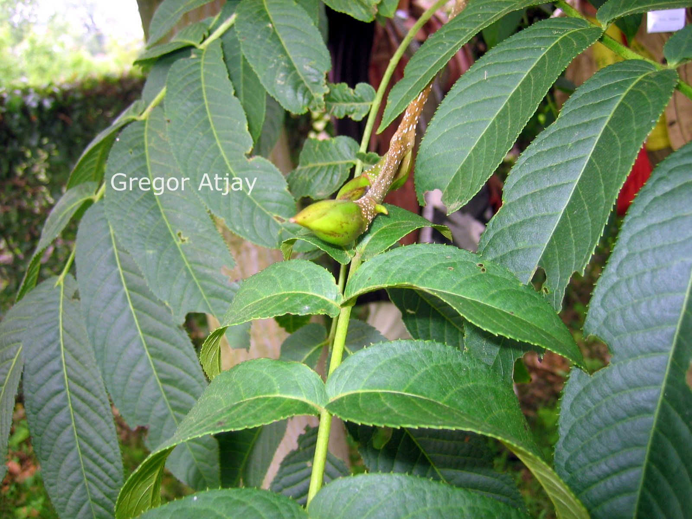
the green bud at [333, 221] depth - 9.9 inches
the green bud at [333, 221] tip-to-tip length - 1.3 inches
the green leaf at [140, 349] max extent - 6.3 inches
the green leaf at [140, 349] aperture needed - 1.9 inches
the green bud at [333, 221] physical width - 0.7 inches
